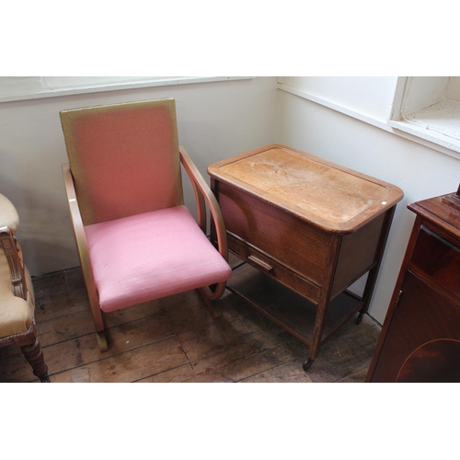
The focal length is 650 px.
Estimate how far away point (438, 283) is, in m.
1.861
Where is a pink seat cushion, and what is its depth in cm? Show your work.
Location: (151, 258)
Edges: (92, 263), (217, 252)
Apparent size = √((217 − 92)² + (263 − 252)²) = 125 px
Real size ≈ 46.2 cm
Depth = focal length × real size ÷ apparent size = 650 × 46.2 ÷ 125 = 240.2 cm
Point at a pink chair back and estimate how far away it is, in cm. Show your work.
Location: (123, 158)
Edges: (123, 103), (124, 216)
Apparent size = √((124 − 123)² + (216 − 103)²) = 113 px
Real size ≈ 44.8 cm
Depth = focal length × real size ÷ apparent size = 650 × 44.8 ÷ 113 = 257.7 cm
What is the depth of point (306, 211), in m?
2.248
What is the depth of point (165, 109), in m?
2.585
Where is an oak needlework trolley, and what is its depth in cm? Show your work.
Location: (302, 236)
Edges: (261, 148), (342, 323)
Apparent size = √((342 − 261)² + (323 − 148)²) = 193 px
Real size ≈ 71.2 cm
Depth = focal length × real size ÷ apparent size = 650 × 71.2 ÷ 193 = 239.8 cm
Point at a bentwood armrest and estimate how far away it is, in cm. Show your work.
Location: (81, 240)
Edges: (64, 165), (101, 328)
Apparent size = √((101 − 64)² + (328 − 165)²) = 167 px
Real size ≈ 59.6 cm
Depth = focal length × real size ÷ apparent size = 650 × 59.6 ÷ 167 = 232.0 cm
